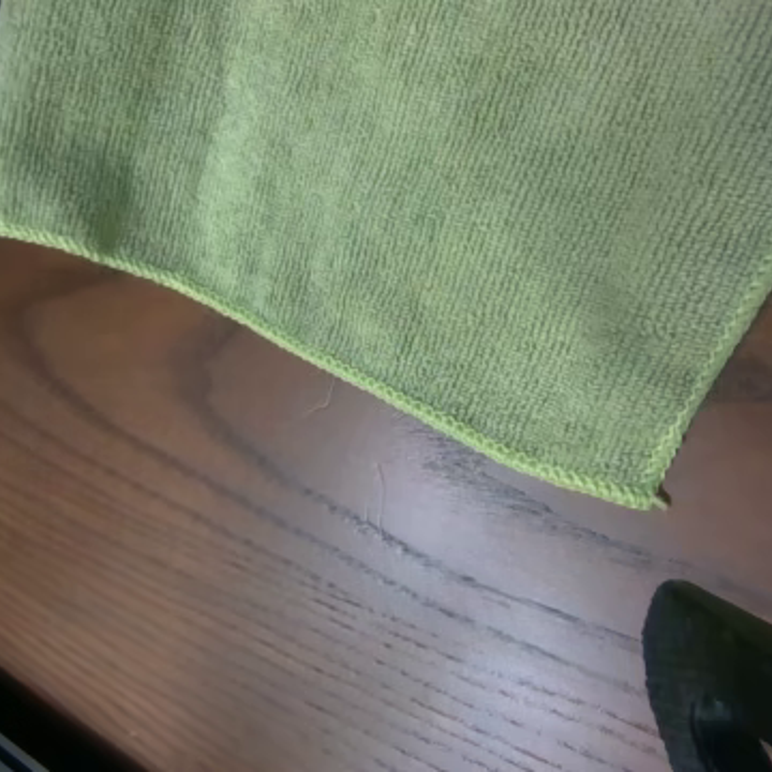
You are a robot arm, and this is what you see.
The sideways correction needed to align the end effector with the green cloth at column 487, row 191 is 1.8 in right.
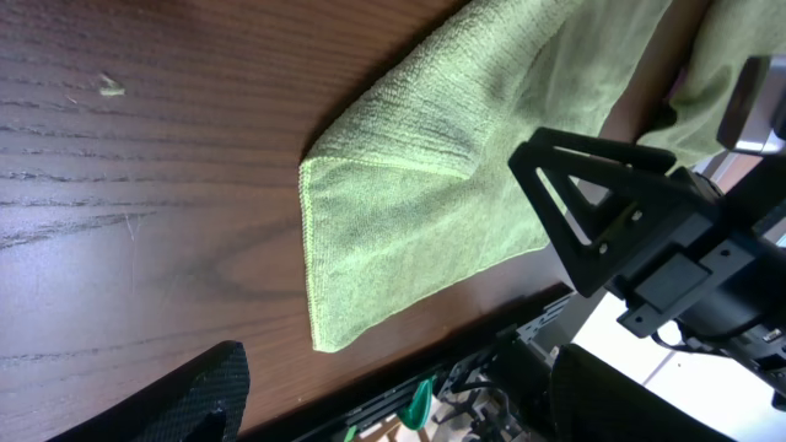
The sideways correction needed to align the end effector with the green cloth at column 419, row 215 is 0.6 in right.
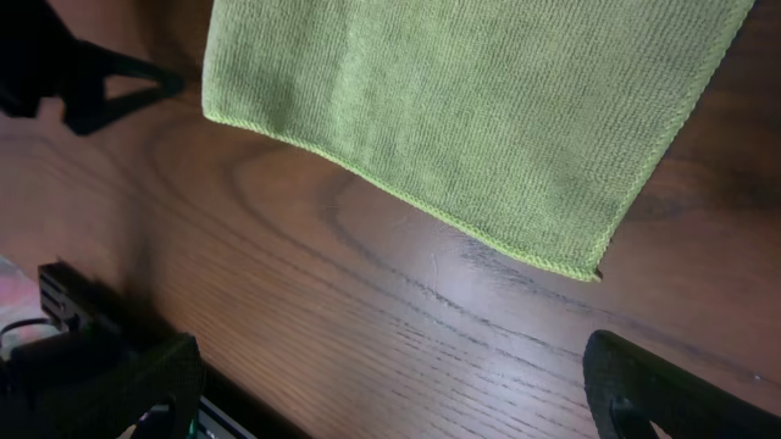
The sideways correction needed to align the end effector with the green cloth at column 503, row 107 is 1.9 in right.
